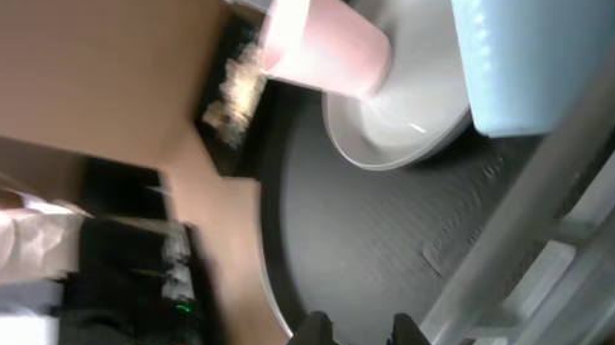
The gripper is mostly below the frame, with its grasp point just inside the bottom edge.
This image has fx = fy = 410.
Horizontal alignment with the pink cup requires moving which way, left or right?
left
Please tell me how far I should go up or down in the gripper's frame to center on the pink cup. Measure in cm. Number only. Count up as positive.
3.7
Determine the axial distance between the fingertips and the pink cup. Measure in cm. Number only.
22.6
